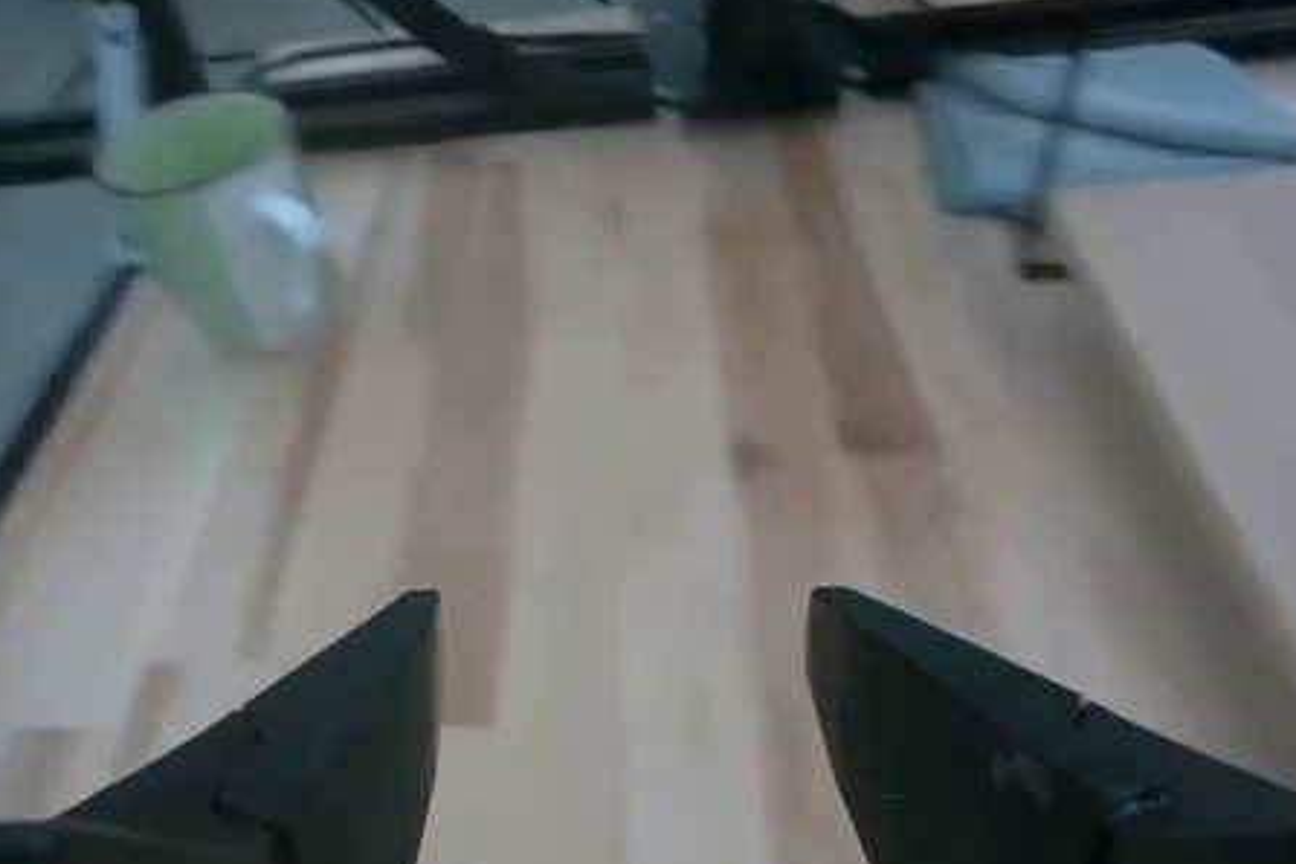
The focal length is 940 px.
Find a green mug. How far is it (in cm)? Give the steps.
Pixel: (221, 221)
Edge pixels: (175, 102), (265, 350)
Size in pixels = sqrt((265 - 175)**2 + (350 - 102)**2) = 264 px
Real size ~ 12.2 cm
Depth = focal length * real size / size in pixels = 940 * 12.2 / 264 = 43.4 cm
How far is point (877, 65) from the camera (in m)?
0.557
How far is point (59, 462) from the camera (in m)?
0.436
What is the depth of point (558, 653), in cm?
33.2
